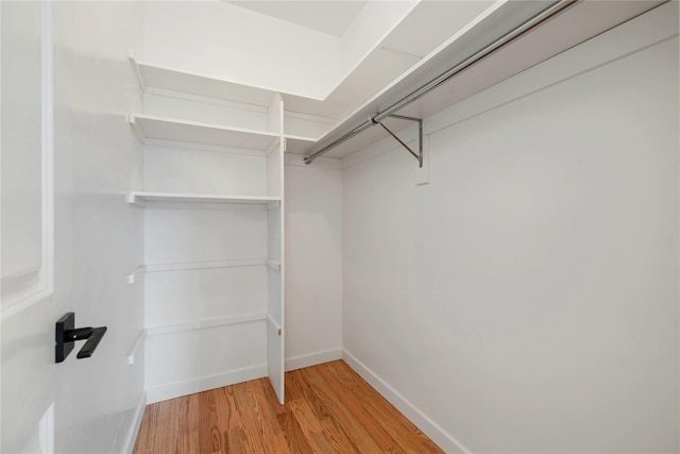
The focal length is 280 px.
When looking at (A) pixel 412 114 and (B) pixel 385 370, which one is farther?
(B) pixel 385 370

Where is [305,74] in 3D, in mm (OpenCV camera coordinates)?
(-301, -1325, 2443)

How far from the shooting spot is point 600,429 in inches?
38.5

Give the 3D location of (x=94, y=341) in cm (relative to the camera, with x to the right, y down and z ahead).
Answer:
(-58, 27, 66)

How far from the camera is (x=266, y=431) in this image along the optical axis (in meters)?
1.71

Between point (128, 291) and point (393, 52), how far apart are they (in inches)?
78.2

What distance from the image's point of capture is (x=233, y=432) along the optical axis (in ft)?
5.58

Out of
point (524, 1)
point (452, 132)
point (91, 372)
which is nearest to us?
point (524, 1)

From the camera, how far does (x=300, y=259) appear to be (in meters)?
2.46

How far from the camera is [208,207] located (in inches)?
83.4

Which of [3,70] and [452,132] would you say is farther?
[452,132]

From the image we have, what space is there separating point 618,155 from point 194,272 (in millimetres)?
2390

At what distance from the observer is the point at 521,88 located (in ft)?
3.88

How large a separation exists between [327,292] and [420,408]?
1.16 m

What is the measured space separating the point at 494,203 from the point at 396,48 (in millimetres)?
1007

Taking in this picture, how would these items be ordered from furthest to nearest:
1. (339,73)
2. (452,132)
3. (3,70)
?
(339,73) → (452,132) → (3,70)

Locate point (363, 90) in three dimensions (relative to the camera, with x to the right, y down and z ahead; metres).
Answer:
(0.17, -0.97, 2.00)

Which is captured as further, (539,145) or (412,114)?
(412,114)

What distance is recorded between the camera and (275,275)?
210 centimetres

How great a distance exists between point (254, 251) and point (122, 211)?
987 millimetres

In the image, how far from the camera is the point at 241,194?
221 cm

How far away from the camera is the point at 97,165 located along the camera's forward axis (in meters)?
1.06

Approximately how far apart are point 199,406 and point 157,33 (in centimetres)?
260
